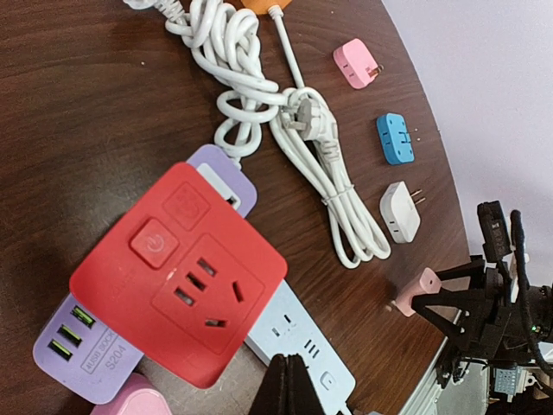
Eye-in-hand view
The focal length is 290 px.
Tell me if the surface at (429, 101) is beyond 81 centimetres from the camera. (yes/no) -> No.
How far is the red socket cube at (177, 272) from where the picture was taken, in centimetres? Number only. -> 8.7
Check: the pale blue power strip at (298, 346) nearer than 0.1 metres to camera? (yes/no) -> No.
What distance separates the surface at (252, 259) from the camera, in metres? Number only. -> 0.105
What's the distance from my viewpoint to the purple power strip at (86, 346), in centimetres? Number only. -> 10.9
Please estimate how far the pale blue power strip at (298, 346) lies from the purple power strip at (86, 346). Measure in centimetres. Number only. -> 13.7
